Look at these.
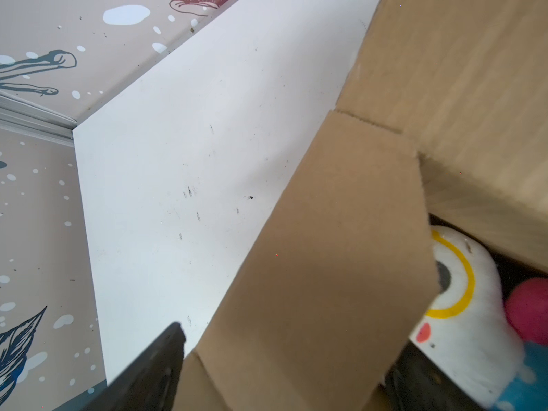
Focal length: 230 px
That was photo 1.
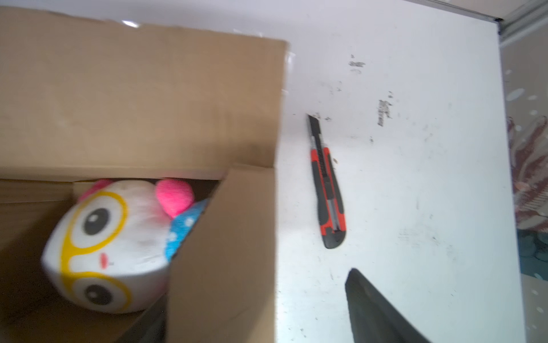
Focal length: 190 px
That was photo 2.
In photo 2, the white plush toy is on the left.
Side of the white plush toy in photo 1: right.
